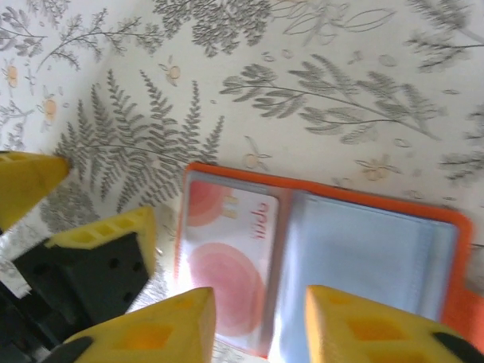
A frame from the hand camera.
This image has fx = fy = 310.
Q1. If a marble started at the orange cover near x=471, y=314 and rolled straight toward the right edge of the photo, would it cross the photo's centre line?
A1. no

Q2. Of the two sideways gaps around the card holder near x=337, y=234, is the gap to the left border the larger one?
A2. yes

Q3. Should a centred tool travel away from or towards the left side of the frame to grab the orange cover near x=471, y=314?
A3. away from

